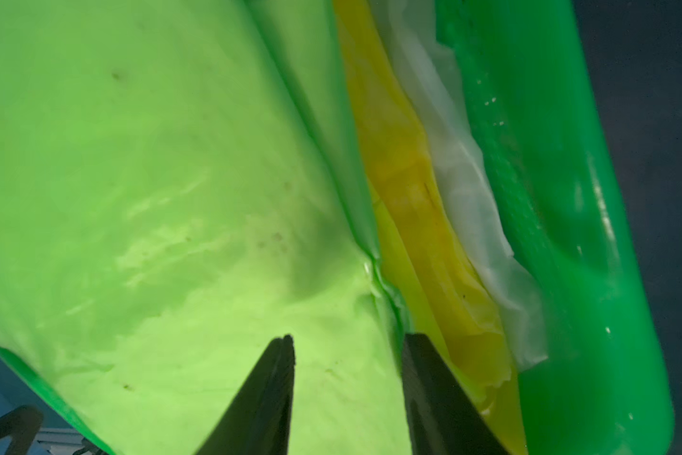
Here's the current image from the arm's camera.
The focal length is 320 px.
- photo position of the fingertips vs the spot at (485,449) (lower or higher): higher
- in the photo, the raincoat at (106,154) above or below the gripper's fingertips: above
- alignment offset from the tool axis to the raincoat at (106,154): 71 mm to the left; 54 mm up
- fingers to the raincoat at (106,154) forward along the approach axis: 22 mm
